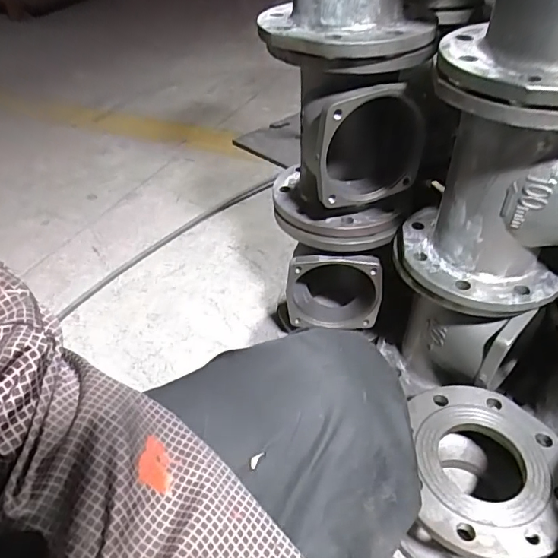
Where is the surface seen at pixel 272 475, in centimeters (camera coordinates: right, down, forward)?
(-0.3, 9.5, 23.3)

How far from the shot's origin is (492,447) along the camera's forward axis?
26.70 inches

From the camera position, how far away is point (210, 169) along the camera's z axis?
1.330 meters

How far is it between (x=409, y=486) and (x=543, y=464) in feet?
1.344

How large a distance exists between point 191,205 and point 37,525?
1.046m

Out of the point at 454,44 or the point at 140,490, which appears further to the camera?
the point at 454,44

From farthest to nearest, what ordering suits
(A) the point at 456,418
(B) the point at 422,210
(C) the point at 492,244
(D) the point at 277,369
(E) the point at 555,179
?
(B) the point at 422,210 > (A) the point at 456,418 > (C) the point at 492,244 > (E) the point at 555,179 > (D) the point at 277,369

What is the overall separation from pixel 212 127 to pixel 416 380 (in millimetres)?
1072

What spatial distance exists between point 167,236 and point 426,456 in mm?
734

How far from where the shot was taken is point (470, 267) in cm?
58.3

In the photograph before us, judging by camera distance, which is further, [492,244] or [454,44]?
[492,244]

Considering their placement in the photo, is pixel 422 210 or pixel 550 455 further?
pixel 422 210

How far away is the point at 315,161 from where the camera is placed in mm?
588

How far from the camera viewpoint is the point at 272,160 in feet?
4.229

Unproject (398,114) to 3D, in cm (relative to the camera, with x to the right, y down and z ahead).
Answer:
(15.2, -20.9, 61.0)

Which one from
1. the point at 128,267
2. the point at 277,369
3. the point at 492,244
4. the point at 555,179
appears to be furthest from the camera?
the point at 128,267

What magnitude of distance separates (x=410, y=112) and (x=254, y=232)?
553 mm

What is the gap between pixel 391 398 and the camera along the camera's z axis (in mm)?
256

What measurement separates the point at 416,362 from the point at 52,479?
0.650 meters

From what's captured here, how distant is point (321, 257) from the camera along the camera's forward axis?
2.354 feet

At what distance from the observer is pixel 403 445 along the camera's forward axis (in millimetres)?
247

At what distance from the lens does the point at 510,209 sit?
517 mm

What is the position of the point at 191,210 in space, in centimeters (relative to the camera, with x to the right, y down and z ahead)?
(-21.2, -16.6, 116.0)
